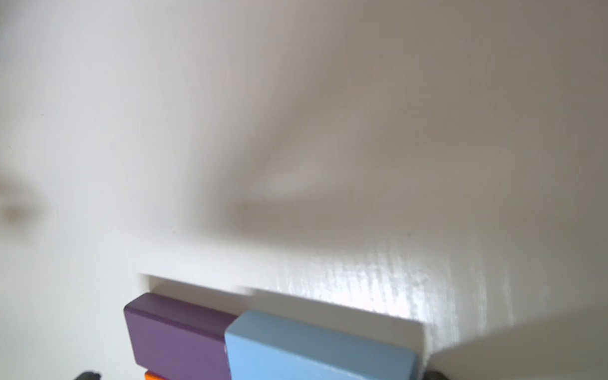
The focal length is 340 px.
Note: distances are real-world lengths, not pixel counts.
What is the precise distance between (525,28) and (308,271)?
0.079 meters

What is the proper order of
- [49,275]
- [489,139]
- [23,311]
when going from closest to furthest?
[489,139] < [49,275] < [23,311]

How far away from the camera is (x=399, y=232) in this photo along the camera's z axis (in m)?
0.098

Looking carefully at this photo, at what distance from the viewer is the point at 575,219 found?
8.2 cm

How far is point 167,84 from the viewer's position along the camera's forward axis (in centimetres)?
11.6

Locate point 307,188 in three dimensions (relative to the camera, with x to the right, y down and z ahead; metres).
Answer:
(0.000, 0.000, 0.105)

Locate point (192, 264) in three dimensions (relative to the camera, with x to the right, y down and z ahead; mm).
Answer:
(-47, 29, 132)

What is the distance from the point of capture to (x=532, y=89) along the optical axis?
0.080 metres

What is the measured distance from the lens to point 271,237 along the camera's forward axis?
0.376ft

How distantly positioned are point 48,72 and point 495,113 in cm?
17.5

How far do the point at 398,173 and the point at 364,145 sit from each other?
0.037 ft

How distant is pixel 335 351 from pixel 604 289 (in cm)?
6.4

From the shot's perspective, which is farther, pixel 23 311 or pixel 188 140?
pixel 23 311

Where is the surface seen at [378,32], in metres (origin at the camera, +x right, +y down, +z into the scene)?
(0.017, -0.036, 0.088)

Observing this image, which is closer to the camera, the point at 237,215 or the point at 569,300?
the point at 569,300

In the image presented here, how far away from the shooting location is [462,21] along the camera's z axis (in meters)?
0.082

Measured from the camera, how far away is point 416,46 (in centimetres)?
8.6

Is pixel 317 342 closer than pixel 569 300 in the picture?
No

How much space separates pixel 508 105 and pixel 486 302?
0.149 ft

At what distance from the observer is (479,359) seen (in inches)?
3.79

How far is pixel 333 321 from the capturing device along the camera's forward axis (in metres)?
0.113

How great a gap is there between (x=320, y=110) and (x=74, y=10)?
0.112 m

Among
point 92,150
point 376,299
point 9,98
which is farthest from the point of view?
point 9,98
